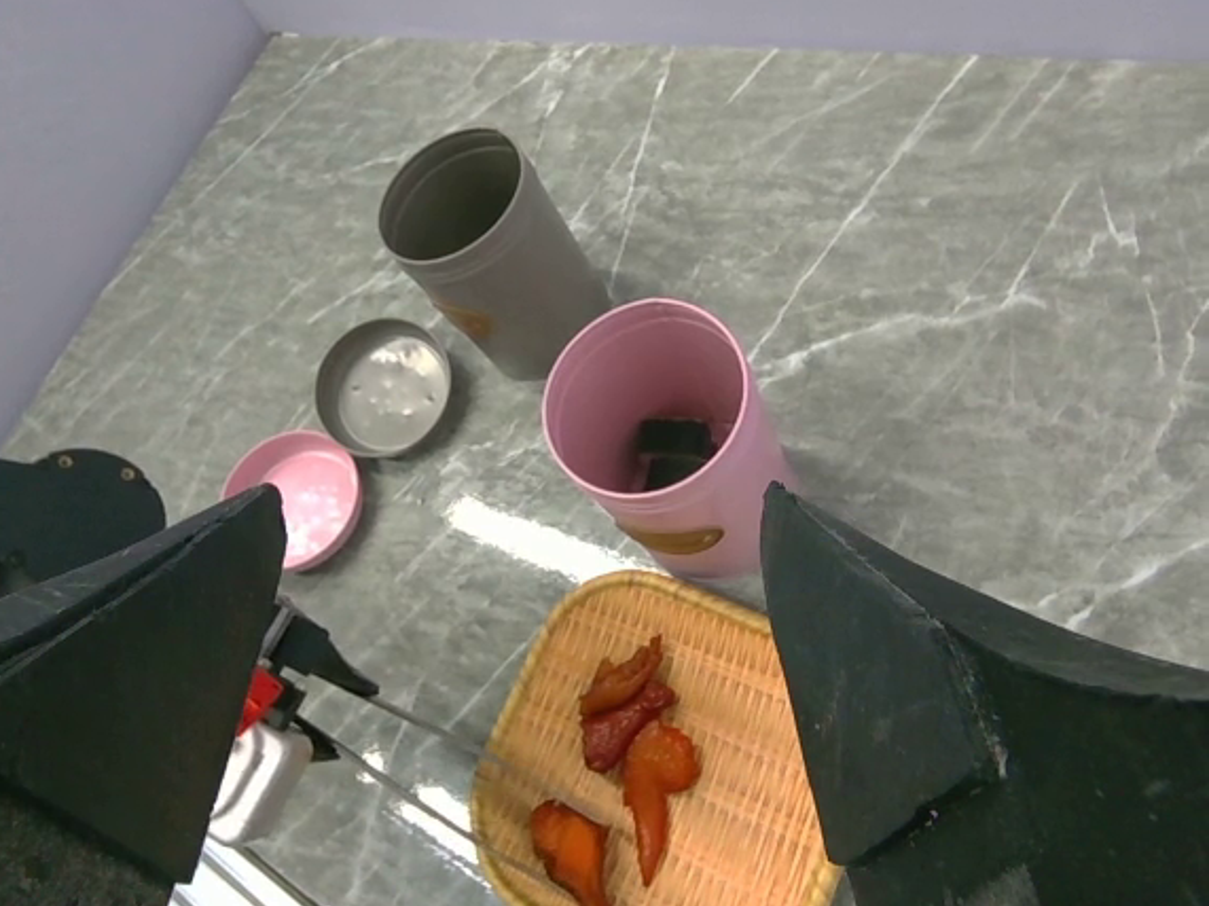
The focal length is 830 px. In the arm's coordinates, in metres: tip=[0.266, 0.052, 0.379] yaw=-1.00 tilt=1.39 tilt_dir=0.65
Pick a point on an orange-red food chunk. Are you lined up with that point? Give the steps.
Orange-red food chunk: pixel (574, 856)
Going straight down, the gripper lands at: (805, 739)
Gap right in the picture ≈ -0.120 m
Gap up in the picture ≈ -0.058 m
Picture right, in the arm's axes = (cos(yaw), sin(yaw)) = (cos(-1.00), sin(-1.00)) = (0.540, -0.841)
Picture up, in the arm's axes = (-sin(yaw), cos(yaw)) = (0.841, 0.540)
Move = gap right · picture right + gap up · picture up = -0.120 · (0.540, -0.841) + (-0.058) · (0.841, 0.540) = (-0.114, 0.070) m
Target = tip + move = (0.266, 0.052) + (-0.114, 0.070) = (0.152, 0.122) m
Distance to move = √((-0.114)² + 0.070²) = 0.134 m
Lined up (within 0.02 m)? 0.134 ≥ 0.02, so no
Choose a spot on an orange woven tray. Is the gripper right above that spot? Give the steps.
Orange woven tray: pixel (744, 820)
Going straight down, the gripper lands at: (805, 739)
Gap right in the picture ≈ -0.035 m
Gap up in the picture ≈ -0.040 m
Picture right, in the arm's axes = (cos(yaw), sin(yaw)) = (cos(-1.00), sin(-1.00)) = (0.540, -0.841)
Picture up, in the arm's axes = (-sin(yaw), cos(yaw)) = (0.841, 0.540)
Move = gap right · picture right + gap up · picture up = -0.035 · (0.540, -0.841) + (-0.040) · (0.841, 0.540) = (-0.053, 0.008) m
Target = tip + move = (0.266, 0.052) + (-0.053, 0.008) = (0.213, 0.060) m
Distance to move = √((-0.053)² + 0.008²) = 0.054 m
Lined up (within 0.02 m)? 0.054 ≥ 0.02, so no
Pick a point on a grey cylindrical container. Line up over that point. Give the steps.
Grey cylindrical container: pixel (483, 248)
Going straight down, the gripper lands at: (805, 739)
Gap right in the picture ≈ -0.130 m
Gap up in the picture ≈ 0.260 m
Picture right, in the arm's axes = (cos(yaw), sin(yaw)) = (cos(-1.00), sin(-1.00)) = (0.540, -0.841)
Picture up, in the arm's axes = (-sin(yaw), cos(yaw)) = (0.841, 0.540)
Move = gap right · picture right + gap up · picture up = -0.130 · (0.540, -0.841) + 0.260 · (0.841, 0.540) = (0.148, 0.250) m
Target = tip + move = (0.266, 0.052) + (0.148, 0.250) = (0.414, 0.302) m
Distance to move = √(0.148² + 0.250²) = 0.291 m
Lined up before moving (within 0.02 m)? 0.291 ≥ 0.02, so no
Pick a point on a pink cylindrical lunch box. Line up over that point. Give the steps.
Pink cylindrical lunch box: pixel (670, 428)
Going straight down, the gripper lands at: (805, 739)
Gap right in the picture ≈ -0.051 m
Gap up in the picture ≈ 0.174 m
Picture right, in the arm's axes = (cos(yaw), sin(yaw)) = (cos(-1.00), sin(-1.00)) = (0.540, -0.841)
Picture up, in the arm's axes = (-sin(yaw), cos(yaw)) = (0.841, 0.540)
Move = gap right · picture right + gap up · picture up = -0.051 · (0.540, -0.841) + 0.174 · (0.841, 0.540) = (0.119, 0.137) m
Target = tip + move = (0.266, 0.052) + (0.119, 0.137) = (0.385, 0.189) m
Distance to move = √(0.119² + 0.137²) = 0.181 m
Lined up before moving (within 0.02 m)? 0.181 ≥ 0.02, so no
